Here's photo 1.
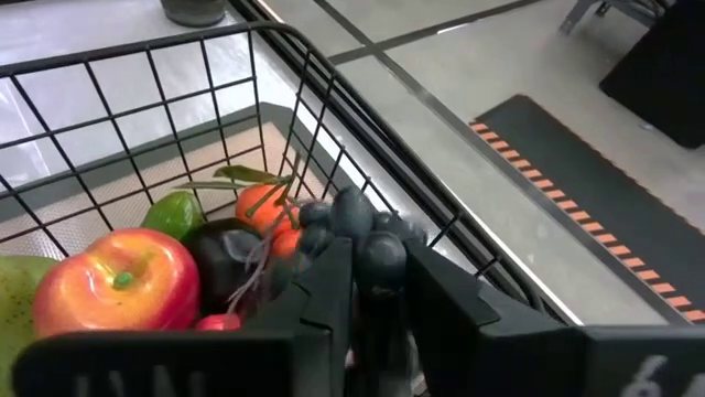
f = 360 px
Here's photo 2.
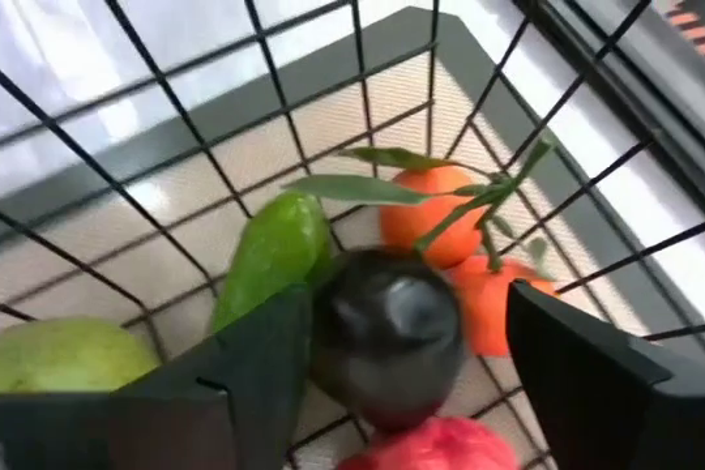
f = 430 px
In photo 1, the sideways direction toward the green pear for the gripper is left.
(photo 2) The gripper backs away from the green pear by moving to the right.
